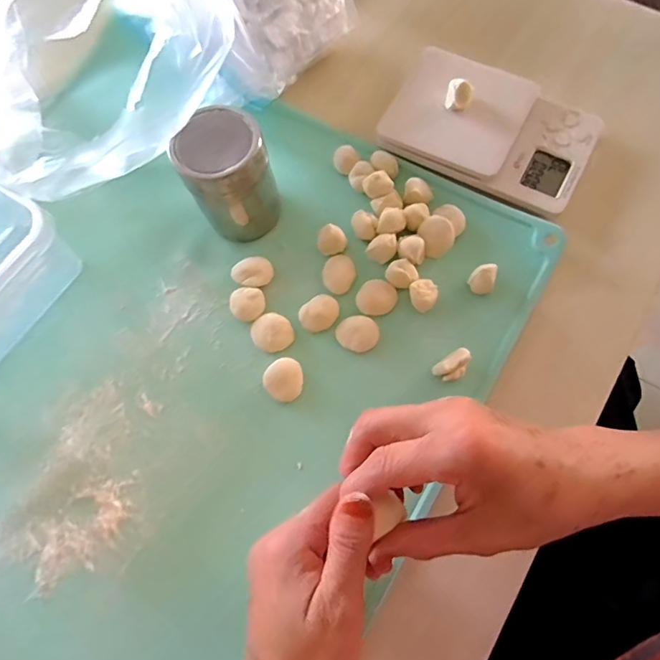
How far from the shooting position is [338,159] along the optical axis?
16.52 inches

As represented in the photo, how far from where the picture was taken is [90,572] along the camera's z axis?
0.333m

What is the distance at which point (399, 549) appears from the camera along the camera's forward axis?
0.242m

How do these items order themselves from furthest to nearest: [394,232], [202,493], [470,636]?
[394,232], [202,493], [470,636]

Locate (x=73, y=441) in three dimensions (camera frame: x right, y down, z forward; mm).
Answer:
(-195, 86, 365)

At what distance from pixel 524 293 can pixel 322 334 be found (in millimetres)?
168

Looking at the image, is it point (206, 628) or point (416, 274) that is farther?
point (416, 274)

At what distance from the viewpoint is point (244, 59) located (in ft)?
1.299

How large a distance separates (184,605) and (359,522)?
172 millimetres

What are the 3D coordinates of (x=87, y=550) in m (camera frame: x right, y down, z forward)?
(-0.172, 0.158, 0.339)

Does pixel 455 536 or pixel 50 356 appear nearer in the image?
pixel 455 536

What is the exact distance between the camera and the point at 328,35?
44.0 cm

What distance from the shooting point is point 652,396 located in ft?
3.679

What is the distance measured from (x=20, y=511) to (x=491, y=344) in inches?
14.85

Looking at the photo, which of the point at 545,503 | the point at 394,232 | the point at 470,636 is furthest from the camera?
the point at 394,232

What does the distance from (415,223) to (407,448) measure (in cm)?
22.2

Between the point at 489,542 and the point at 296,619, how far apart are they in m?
0.102

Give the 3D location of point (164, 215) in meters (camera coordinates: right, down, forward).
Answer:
(-0.150, -0.105, 0.434)

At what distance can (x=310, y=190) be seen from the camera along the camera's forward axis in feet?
1.379

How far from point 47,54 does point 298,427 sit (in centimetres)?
44.1

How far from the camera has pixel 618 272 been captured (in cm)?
38.1

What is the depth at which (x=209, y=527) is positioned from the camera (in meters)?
0.337

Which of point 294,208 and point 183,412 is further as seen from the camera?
point 294,208
